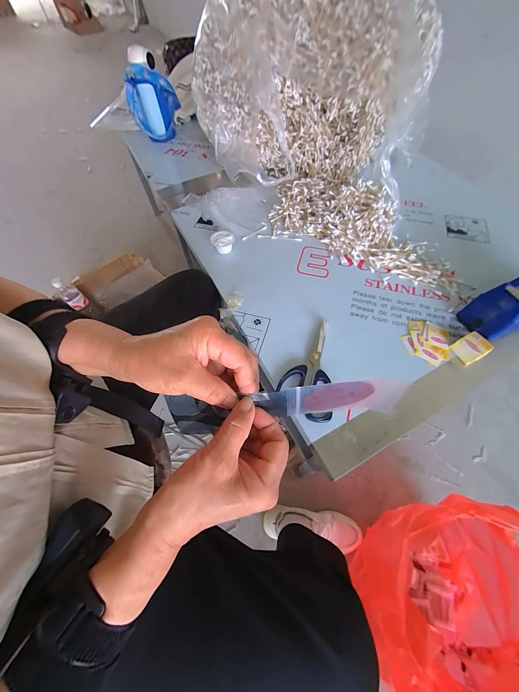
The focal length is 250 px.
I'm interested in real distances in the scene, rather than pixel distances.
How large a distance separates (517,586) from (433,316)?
1.689ft

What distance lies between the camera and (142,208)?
4.908 feet

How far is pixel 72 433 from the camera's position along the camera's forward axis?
0.247 meters

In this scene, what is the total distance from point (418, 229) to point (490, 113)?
22.57 inches

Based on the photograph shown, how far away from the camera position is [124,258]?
1037 millimetres

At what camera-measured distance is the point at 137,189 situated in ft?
5.143

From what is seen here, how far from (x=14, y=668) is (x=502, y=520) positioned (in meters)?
0.677

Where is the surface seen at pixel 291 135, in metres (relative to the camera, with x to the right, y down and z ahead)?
(0.085, -0.560, 0.669)

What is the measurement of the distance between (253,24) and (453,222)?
63.3 centimetres

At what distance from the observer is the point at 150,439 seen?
41.0 centimetres

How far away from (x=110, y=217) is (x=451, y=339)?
1807 mm

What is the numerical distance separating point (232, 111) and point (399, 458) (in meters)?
1.098

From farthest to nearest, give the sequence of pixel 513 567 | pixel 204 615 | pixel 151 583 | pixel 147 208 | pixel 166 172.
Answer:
pixel 147 208 → pixel 166 172 → pixel 513 567 → pixel 204 615 → pixel 151 583

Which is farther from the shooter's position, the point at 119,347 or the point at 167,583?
the point at 167,583

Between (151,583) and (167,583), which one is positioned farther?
(167,583)

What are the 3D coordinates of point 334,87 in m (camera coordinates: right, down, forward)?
(0.174, -0.597, 0.581)

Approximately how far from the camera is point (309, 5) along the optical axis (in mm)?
545

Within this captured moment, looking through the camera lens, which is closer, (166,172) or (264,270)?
(264,270)

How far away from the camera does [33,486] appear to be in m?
0.179

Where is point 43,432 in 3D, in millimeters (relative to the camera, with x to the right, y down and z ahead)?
(-165, 66, 192)

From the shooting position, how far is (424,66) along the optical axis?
1.765 feet

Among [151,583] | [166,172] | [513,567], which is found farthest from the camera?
[166,172]

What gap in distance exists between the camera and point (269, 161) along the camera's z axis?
715mm
